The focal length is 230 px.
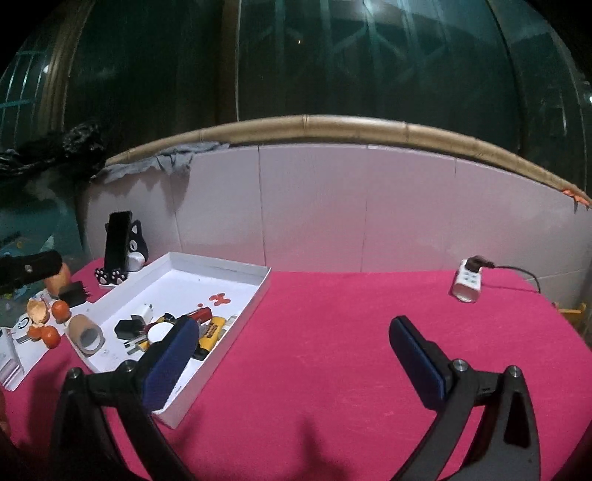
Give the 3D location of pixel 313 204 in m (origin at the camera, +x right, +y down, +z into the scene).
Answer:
(0.036, -0.080, 0.406)

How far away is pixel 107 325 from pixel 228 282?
250 millimetres

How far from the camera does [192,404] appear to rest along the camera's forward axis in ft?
0.612

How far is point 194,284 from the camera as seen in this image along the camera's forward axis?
1.343 ft

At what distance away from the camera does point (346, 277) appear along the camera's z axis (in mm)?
428

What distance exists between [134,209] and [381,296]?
1.848ft

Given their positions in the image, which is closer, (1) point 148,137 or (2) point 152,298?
(2) point 152,298

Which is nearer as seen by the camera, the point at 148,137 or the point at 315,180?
the point at 315,180

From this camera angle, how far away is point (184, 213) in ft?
1.430

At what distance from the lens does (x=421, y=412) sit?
0.533ft

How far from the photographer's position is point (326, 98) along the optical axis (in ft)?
1.667

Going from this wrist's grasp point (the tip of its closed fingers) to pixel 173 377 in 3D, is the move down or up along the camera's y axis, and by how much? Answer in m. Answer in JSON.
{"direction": "down", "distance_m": 0.017}

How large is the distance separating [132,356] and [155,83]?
690mm

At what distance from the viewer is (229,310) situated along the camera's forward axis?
342 millimetres

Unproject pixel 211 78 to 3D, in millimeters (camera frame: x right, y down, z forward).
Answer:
(-203, -421, 419)

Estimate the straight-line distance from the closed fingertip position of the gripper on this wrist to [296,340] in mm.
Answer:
178

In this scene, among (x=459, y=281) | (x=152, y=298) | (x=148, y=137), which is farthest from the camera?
(x=148, y=137)

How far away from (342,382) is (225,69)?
0.644 meters

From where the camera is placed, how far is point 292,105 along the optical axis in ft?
1.712

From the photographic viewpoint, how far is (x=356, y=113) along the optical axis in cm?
51.8

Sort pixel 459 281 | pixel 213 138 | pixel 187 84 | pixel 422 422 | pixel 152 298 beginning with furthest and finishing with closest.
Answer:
1. pixel 187 84
2. pixel 213 138
3. pixel 152 298
4. pixel 459 281
5. pixel 422 422

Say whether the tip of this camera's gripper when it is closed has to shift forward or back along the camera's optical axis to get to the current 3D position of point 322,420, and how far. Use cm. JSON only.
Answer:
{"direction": "forward", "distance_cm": 4.7}

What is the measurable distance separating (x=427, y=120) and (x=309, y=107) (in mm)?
348

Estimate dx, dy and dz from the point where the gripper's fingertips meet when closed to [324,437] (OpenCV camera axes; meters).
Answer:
(0.028, 0.140, 0.028)

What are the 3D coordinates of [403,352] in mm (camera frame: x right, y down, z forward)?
(50, 47, 87)

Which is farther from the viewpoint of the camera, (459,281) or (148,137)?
(148,137)

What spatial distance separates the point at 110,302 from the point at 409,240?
0.576 metres
